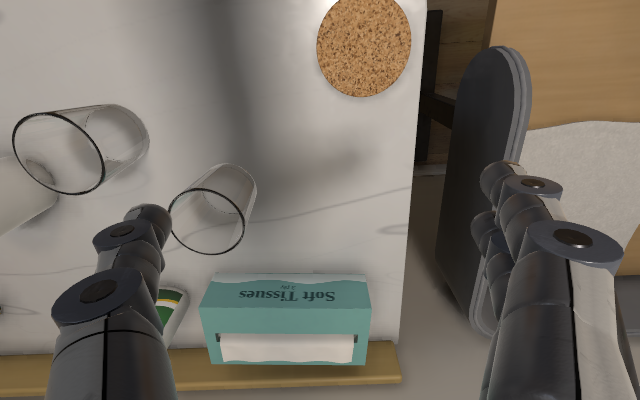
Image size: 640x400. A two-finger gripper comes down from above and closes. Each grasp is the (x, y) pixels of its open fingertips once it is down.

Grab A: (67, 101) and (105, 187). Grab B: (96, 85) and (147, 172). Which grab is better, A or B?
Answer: A

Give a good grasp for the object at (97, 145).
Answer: [[50, 104], [109, 185]]

